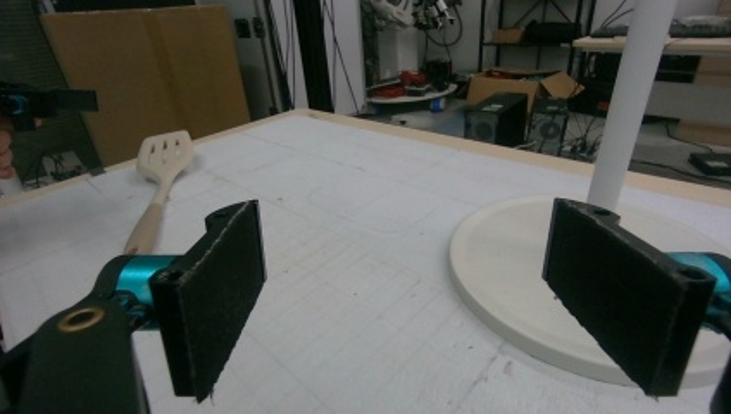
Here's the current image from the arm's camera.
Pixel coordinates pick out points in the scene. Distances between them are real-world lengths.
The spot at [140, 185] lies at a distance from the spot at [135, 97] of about 149.9 cm.
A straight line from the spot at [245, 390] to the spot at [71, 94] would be 35.1 cm long.
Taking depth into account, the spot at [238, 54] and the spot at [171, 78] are 66.3 cm apart.
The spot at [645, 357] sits 6.7 cm from the camera.
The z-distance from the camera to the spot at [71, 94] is 37.4 cm.
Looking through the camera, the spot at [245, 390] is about 22.3 cm away.
